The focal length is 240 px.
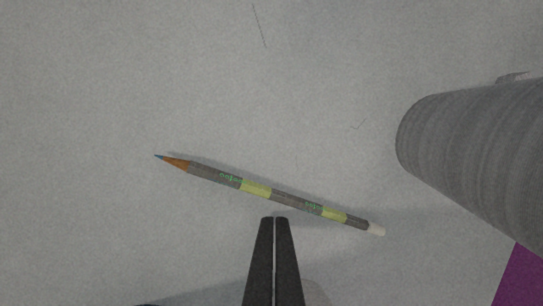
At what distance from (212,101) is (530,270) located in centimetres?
248.5

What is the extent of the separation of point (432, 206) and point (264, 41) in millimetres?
157

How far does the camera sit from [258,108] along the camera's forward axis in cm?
12.6

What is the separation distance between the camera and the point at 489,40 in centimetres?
14.7

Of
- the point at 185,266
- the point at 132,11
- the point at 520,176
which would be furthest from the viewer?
the point at 185,266

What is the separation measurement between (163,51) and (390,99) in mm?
125

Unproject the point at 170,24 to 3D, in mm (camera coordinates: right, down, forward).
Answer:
(-45, -58, 108)

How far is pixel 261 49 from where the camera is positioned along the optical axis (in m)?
0.119

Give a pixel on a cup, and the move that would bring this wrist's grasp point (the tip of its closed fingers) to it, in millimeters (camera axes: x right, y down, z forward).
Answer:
(483, 153), offset (80, -40, -47)

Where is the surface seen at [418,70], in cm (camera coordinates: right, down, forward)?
(8.7, -4.9, 14.1)

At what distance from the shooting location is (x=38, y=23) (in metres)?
0.098

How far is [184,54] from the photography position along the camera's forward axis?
112 mm

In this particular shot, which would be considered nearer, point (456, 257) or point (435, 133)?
point (435, 133)

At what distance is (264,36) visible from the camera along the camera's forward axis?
0.118m

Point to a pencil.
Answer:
(272,194)

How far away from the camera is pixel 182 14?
10.8 cm

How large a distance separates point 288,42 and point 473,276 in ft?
0.769

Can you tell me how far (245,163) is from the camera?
5.18 inches
